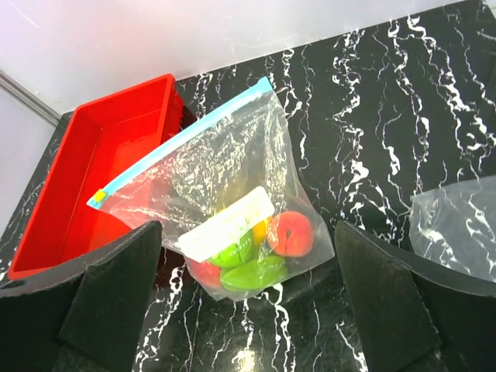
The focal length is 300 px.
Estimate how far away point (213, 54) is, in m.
0.726
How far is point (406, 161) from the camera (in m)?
0.458
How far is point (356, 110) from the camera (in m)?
0.538
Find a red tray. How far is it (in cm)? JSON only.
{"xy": [94, 178], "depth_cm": 71.3}
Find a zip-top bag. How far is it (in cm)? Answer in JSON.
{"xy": [221, 174], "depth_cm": 37.0}
